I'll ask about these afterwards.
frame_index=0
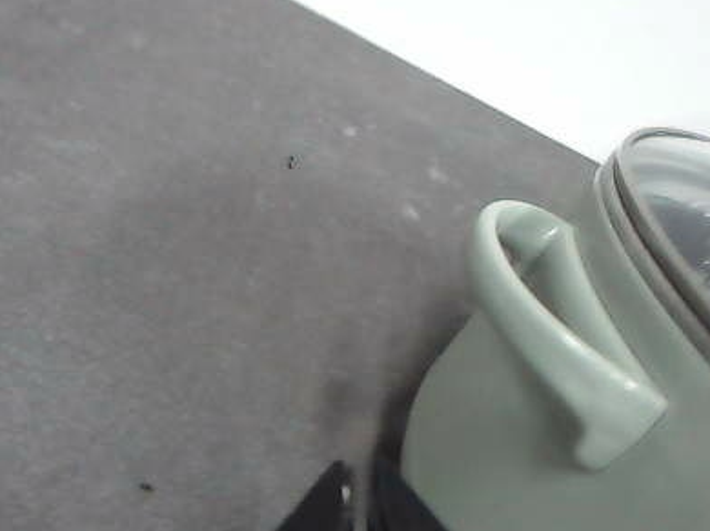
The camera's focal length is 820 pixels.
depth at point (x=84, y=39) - 18.7 inches
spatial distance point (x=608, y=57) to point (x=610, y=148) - 3.4 inches
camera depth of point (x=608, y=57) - 28.4 inches
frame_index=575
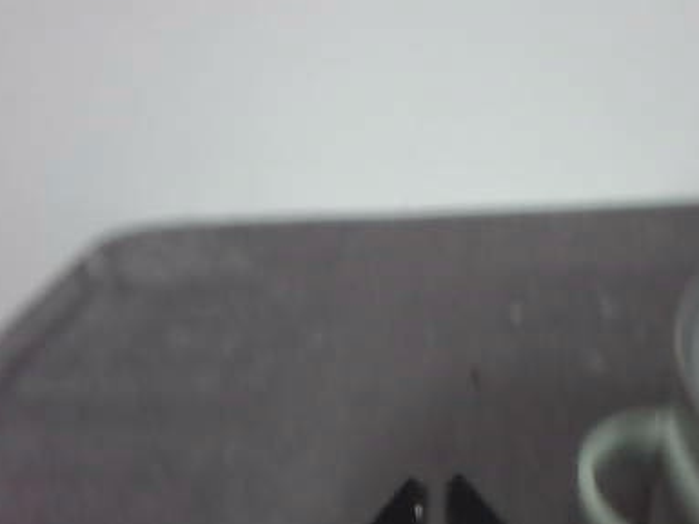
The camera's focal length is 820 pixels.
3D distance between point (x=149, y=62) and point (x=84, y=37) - 2.2 inches
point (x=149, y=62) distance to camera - 29.8 inches
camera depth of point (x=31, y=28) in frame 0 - 17.9 inches
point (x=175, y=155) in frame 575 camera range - 31.1 inches
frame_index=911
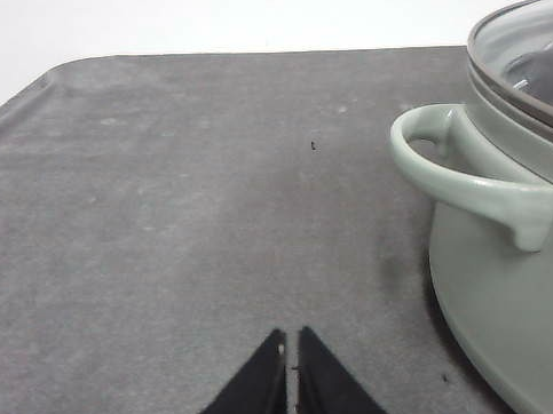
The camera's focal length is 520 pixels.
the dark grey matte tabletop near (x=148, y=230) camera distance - 14.9 inches
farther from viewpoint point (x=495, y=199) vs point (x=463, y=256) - point (x=463, y=256)
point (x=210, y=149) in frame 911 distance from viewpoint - 19.0 inches
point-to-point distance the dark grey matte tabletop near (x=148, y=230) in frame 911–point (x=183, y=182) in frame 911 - 2.7 inches
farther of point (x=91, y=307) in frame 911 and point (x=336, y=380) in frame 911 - point (x=91, y=307) in frame 911
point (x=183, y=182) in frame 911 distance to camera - 17.1 inches
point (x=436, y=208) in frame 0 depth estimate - 20.6 inches
